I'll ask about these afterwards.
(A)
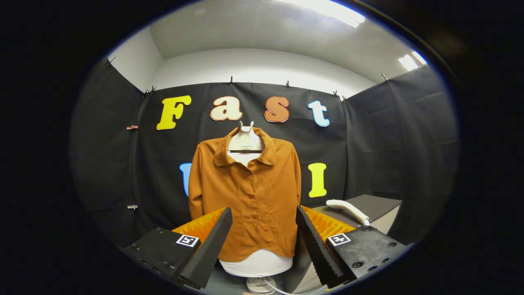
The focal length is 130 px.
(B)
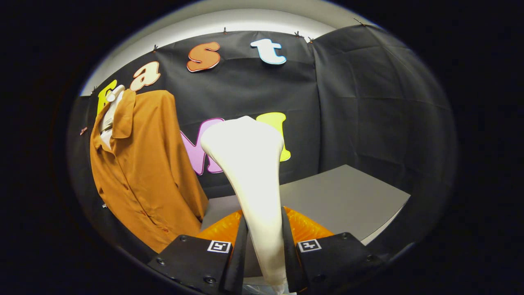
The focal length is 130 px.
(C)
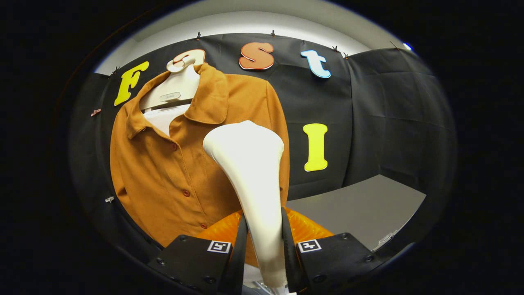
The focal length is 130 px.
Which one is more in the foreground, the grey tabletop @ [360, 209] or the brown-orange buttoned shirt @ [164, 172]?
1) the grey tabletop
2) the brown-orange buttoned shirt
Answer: 2
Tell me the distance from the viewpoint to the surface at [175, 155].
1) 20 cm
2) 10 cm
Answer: 1
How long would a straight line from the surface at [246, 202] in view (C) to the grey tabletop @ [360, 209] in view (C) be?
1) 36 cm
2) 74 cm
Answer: 1
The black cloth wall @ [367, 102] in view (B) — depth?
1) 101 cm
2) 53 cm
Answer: 2
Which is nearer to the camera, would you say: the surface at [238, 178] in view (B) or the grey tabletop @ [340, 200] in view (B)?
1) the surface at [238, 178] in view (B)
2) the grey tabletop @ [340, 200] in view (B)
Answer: 1
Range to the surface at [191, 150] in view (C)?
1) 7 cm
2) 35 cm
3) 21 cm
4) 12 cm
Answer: 3
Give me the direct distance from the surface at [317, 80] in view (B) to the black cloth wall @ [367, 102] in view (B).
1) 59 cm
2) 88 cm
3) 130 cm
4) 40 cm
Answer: 4
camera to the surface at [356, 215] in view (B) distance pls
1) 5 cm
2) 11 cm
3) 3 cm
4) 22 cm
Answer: 4
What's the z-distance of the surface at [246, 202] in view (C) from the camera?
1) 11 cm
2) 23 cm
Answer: 1
